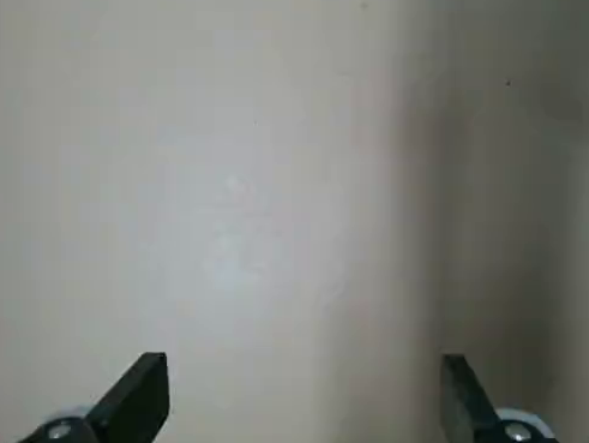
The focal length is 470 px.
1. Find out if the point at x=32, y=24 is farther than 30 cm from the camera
Yes.
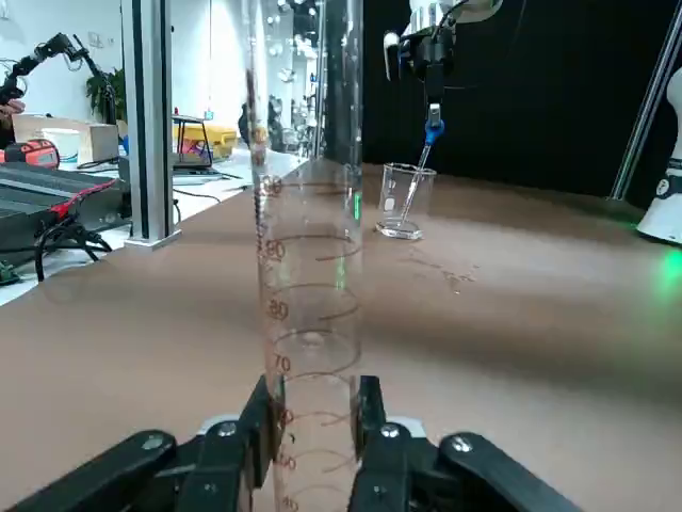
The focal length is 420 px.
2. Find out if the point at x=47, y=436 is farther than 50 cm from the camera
No.
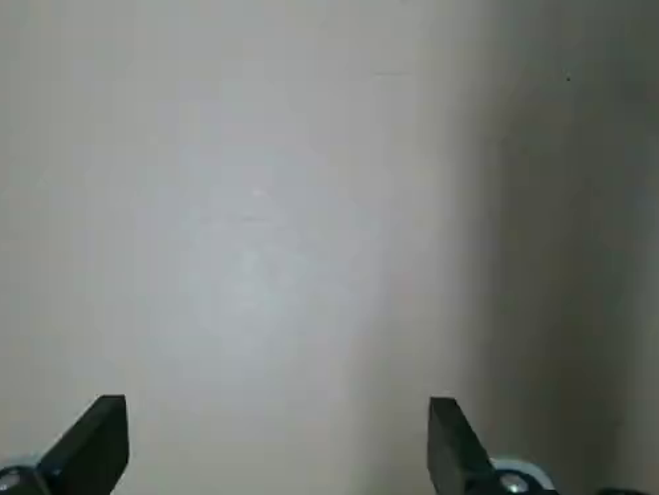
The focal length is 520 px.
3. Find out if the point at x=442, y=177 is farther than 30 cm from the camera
Yes.
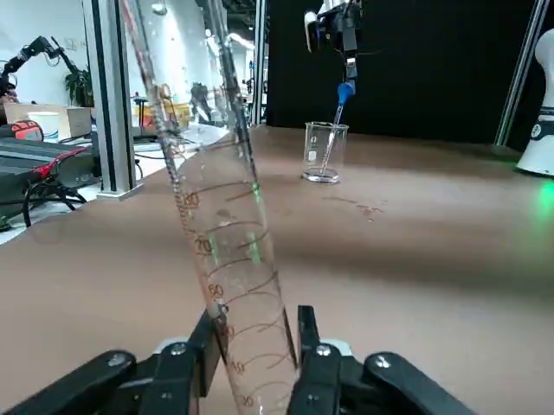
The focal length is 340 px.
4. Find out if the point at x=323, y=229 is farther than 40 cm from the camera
Yes.
